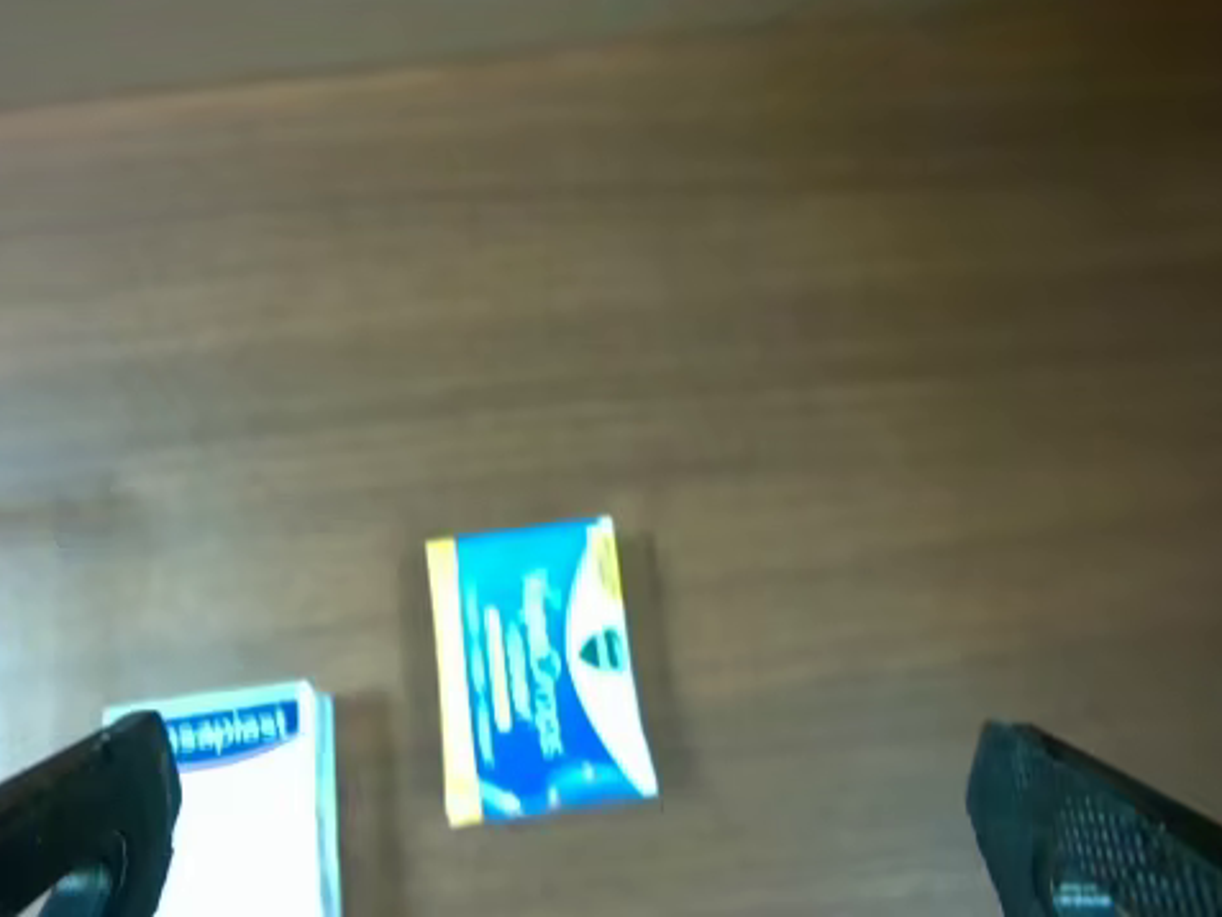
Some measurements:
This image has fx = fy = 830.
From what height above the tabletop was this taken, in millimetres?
It's 371 mm up.
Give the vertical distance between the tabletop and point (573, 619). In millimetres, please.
Its height is 32 mm.
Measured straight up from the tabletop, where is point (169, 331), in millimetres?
Its height is 0 mm.
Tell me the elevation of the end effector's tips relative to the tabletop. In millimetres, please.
The tips are 270 mm up.
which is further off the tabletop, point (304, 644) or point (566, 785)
It's point (566, 785).
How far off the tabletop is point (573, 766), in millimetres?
It's 30 mm up.
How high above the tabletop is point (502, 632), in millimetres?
It's 31 mm up.
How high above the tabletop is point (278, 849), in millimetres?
It's 39 mm up.
